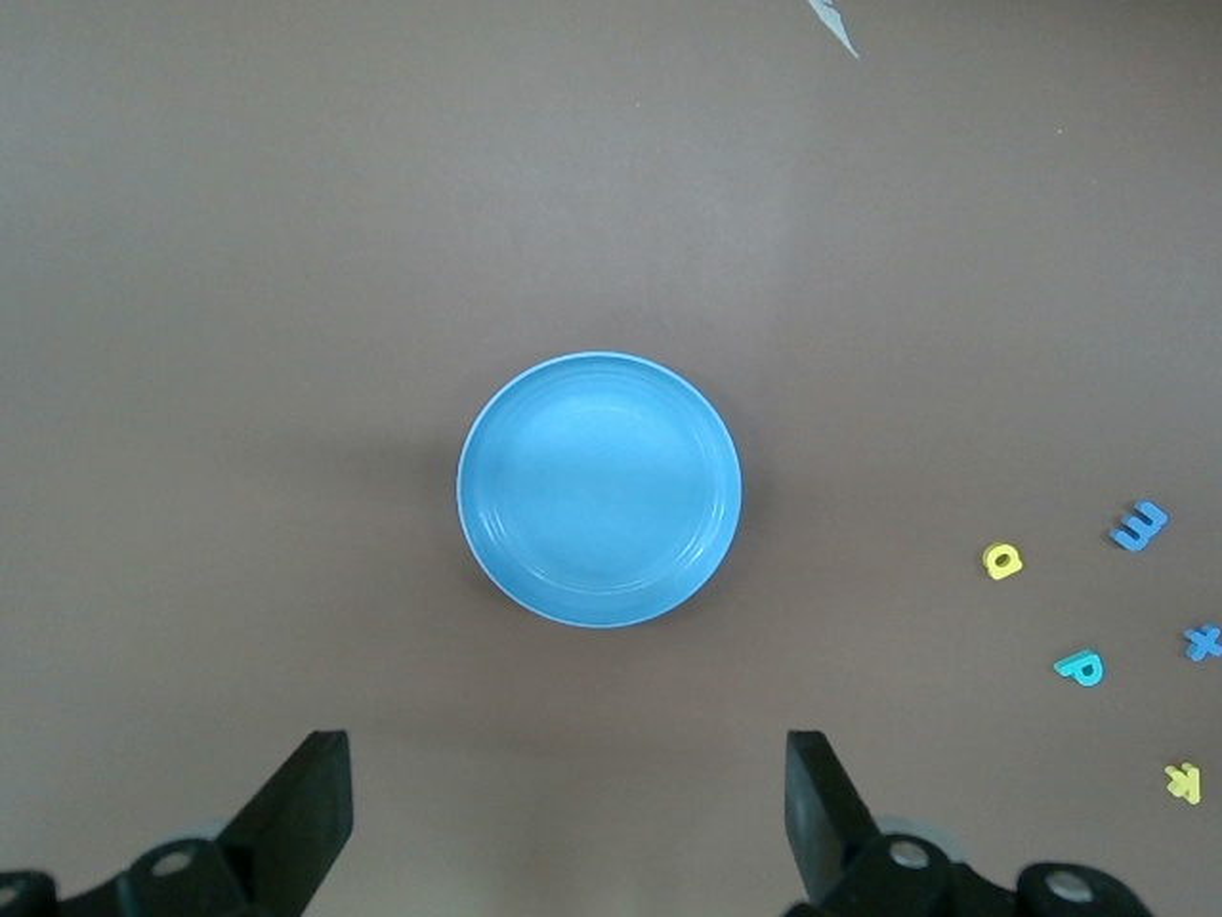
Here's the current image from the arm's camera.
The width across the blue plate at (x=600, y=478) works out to 0.197 metres.
